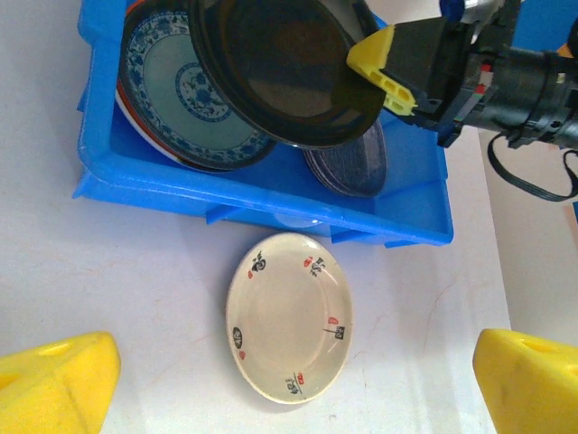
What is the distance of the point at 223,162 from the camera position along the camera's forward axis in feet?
0.949

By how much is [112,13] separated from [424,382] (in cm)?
49.7

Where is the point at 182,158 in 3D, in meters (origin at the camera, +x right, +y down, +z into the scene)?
(-0.080, -0.043, 0.267)

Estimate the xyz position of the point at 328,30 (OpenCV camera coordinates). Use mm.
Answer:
(30, -142, 270)

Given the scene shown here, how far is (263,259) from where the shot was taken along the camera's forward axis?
325mm

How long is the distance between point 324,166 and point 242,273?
0.142 m

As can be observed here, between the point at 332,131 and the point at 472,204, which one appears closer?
the point at 332,131

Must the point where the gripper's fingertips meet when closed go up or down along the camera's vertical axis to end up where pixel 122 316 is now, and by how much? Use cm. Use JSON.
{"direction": "down", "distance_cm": 3.4}

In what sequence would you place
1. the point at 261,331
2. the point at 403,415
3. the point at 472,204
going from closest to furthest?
the point at 261,331 < the point at 403,415 < the point at 472,204

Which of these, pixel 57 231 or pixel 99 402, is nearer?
pixel 99 402

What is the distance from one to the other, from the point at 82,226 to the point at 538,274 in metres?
0.789

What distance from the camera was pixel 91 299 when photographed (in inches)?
9.25

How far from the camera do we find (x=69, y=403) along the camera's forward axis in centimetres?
7.6

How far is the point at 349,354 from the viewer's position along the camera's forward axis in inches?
14.91

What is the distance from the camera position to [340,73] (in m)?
0.268

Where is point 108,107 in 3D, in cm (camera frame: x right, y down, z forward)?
(-8.9, -5.4, 17.4)

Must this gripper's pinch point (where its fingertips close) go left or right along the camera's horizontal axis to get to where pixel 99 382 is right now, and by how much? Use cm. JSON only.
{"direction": "left", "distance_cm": 4.8}

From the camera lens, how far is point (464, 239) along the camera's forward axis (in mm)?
622

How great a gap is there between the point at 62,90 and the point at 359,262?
0.333 m

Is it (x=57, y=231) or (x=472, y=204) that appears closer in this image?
(x=57, y=231)

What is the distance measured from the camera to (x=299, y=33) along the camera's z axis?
0.847 ft

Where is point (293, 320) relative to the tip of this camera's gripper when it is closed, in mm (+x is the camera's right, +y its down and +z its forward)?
(2, 64, 243)

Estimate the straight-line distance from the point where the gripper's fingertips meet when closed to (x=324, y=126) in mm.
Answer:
185

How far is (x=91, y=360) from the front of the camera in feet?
0.274

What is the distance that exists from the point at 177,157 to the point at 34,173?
0.300 ft

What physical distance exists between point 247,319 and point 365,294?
6.63 inches

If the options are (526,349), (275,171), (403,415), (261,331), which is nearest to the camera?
(526,349)
